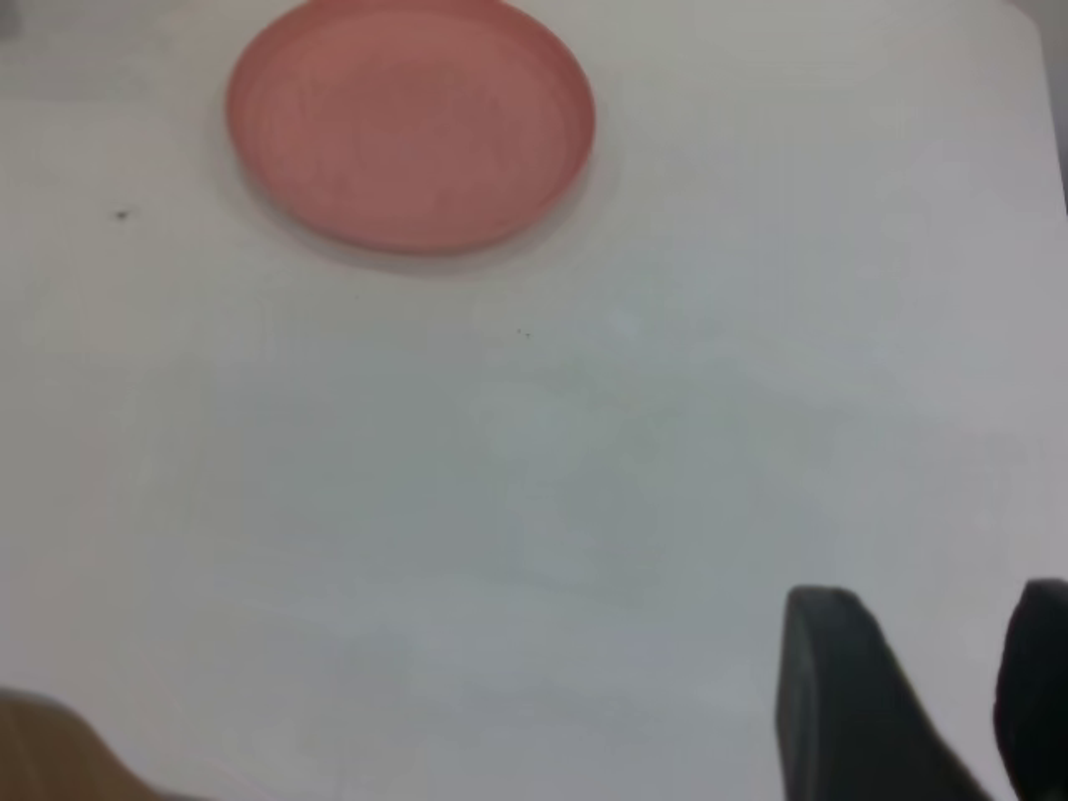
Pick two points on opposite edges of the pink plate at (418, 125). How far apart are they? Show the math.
Real size ≈ 20.2 cm
Opposite edges: (231, 126), (594, 126)
Apparent size = 594 - 231 = 363 px
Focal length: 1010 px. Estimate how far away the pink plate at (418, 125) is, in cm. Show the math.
Depth = focal length × real size / apparent size = 1010 × 20.2 / 363 = 56.2 cm
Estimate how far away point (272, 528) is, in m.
0.452
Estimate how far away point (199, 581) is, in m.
0.437
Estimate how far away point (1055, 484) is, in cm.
49.7
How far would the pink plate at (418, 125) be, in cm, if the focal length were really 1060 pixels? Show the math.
Depth = focal length × real size / apparent size = 1060 × 20.2 / 363 = 59.0 cm
